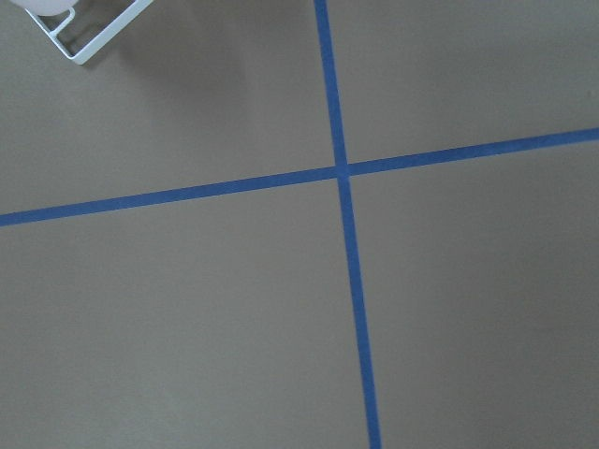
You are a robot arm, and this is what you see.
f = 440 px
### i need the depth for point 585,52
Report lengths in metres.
0.344 m

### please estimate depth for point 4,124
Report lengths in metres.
0.364 m

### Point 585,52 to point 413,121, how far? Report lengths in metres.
0.146 m

